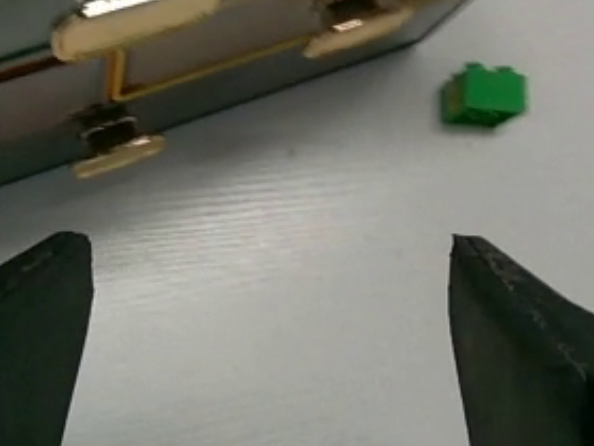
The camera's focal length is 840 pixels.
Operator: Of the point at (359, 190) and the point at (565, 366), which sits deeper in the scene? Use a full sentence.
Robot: Comparing how far the point at (359, 190) and the point at (565, 366) are from the camera, the farther is the point at (359, 190).
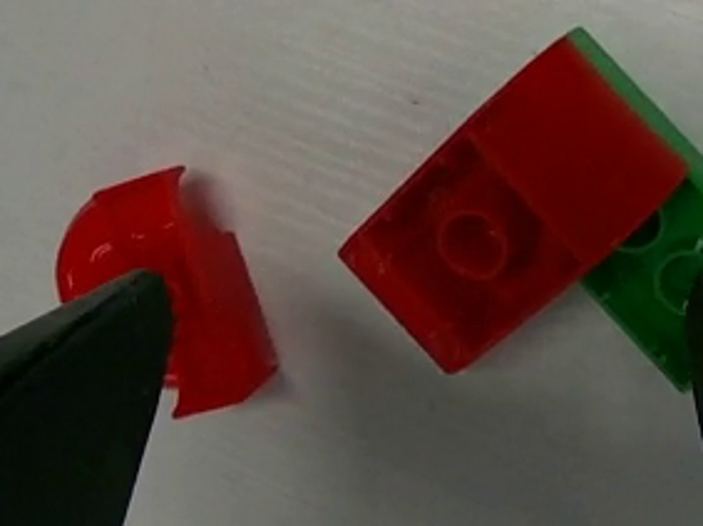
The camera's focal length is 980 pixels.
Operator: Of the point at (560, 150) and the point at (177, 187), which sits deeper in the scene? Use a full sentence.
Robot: Comparing how far the point at (560, 150) and the point at (177, 187) are from the camera, the farther is the point at (177, 187).
